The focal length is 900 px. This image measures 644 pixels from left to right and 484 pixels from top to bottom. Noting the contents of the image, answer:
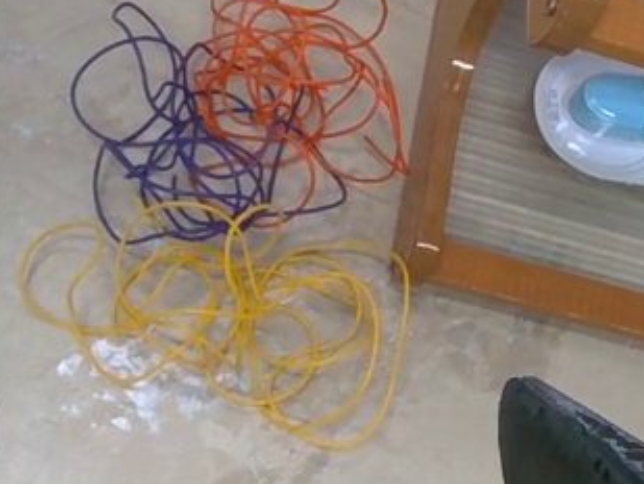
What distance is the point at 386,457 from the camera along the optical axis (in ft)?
1.263

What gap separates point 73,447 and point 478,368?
0.589ft

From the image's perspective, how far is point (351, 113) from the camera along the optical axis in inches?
17.03

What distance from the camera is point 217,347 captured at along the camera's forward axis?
38.4 cm

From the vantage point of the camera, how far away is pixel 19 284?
374mm

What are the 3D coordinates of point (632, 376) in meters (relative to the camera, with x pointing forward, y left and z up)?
(0.422, -0.144, -0.063)

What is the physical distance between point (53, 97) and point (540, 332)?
24.9 centimetres

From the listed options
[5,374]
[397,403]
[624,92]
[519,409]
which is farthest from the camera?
[624,92]

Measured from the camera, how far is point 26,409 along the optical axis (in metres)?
0.360

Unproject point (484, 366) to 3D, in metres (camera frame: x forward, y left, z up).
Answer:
(0.408, -0.073, -0.056)

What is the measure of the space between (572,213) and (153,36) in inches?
8.59

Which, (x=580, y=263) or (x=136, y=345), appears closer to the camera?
(x=136, y=345)

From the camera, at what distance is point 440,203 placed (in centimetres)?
38.5

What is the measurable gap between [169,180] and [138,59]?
62 millimetres

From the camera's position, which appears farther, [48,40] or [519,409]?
[48,40]

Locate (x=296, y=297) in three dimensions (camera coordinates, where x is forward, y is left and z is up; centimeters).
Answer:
(39.9, 1.2, -2.5)

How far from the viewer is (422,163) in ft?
1.321

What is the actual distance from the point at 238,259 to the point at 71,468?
11.2 centimetres

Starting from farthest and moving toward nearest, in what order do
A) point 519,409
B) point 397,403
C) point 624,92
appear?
point 624,92 → point 397,403 → point 519,409

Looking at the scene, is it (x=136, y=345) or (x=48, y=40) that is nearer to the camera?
(x=136, y=345)

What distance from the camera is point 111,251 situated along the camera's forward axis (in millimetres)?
388

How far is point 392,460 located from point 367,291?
2.95 inches

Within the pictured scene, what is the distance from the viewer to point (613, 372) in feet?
1.378
